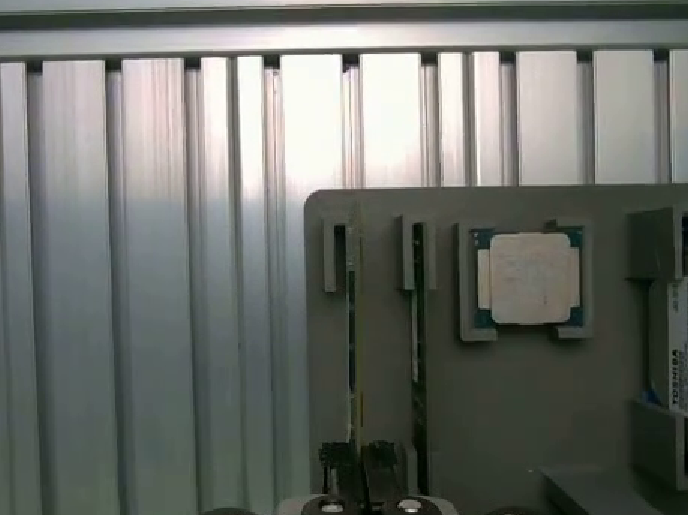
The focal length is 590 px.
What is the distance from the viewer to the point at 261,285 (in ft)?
0.970

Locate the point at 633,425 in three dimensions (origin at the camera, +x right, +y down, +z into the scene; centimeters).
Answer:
(14.3, 8.3, 28.9)

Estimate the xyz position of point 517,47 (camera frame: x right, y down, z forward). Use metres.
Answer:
(0.088, -0.107, 0.305)

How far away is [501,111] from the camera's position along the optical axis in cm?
30.4

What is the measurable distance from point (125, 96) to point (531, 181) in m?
0.209

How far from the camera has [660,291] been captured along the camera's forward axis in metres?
0.277

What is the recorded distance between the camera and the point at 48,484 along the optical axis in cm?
28.9

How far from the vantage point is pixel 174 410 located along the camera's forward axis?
0.292 meters

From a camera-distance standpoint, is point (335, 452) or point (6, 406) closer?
point (335, 452)

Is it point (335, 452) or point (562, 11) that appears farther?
point (562, 11)

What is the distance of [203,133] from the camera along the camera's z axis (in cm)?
29.8

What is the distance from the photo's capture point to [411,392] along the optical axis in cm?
28.7

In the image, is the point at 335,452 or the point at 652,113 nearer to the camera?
the point at 335,452

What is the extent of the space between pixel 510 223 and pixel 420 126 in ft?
0.218

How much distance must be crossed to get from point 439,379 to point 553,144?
132 mm

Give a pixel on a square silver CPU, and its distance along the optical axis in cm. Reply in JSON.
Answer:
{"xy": [523, 279], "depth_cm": 27.9}

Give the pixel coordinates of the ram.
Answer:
(351,363)

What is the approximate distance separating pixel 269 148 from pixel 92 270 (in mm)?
108

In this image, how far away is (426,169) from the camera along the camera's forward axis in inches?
11.83
